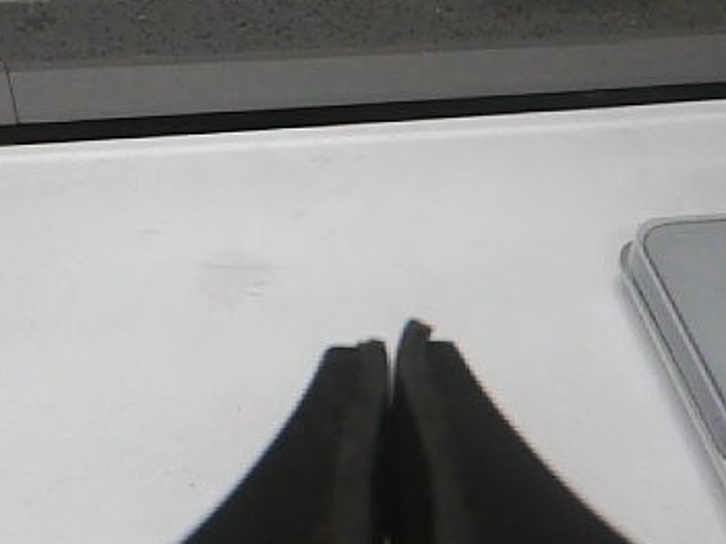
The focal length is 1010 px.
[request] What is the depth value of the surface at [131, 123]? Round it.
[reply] 62 cm.
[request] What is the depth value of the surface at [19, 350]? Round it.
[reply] 49 cm.
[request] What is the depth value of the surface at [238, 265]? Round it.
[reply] 53 cm.
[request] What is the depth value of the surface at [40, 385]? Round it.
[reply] 47 cm.
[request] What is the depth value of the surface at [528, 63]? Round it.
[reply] 63 cm.
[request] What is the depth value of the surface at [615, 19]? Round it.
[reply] 60 cm.
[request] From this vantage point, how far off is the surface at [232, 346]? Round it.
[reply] 49 cm.
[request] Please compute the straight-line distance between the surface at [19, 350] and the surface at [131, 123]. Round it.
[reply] 19 cm.
